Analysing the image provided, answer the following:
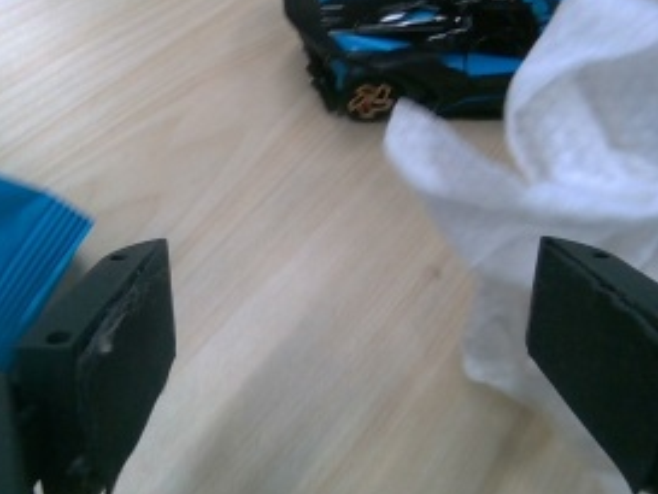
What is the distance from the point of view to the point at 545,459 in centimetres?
14.8

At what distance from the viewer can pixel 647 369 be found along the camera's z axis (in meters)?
0.066

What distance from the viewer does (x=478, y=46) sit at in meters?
0.192

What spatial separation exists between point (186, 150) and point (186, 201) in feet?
0.073

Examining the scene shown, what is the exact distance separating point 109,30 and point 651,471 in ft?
0.758

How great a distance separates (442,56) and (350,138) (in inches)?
1.70

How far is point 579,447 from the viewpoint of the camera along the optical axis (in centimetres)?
14.8

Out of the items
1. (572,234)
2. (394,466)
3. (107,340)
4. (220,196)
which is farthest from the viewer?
(220,196)

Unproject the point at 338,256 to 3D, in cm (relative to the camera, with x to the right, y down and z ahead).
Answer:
(0.3, 0.3, 17.2)

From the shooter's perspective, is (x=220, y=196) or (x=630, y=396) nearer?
(x=630, y=396)

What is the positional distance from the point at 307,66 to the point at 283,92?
0.014m

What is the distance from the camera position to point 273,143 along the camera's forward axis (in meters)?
0.193

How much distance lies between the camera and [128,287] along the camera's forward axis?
76mm

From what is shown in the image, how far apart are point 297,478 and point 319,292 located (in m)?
0.054

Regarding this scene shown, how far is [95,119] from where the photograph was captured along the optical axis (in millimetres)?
189

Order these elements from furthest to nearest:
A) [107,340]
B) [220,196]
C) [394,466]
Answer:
[220,196] > [394,466] > [107,340]

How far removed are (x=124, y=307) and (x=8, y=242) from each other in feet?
0.204

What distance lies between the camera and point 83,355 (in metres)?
0.060

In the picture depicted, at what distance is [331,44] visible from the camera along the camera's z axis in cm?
17.8

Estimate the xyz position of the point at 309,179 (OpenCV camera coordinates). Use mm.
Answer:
(-7, -24, 186)

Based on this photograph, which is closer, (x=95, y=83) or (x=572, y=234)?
(x=572, y=234)

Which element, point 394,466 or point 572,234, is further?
point 394,466

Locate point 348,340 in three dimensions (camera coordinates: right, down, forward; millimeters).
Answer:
(6, 28, 158)
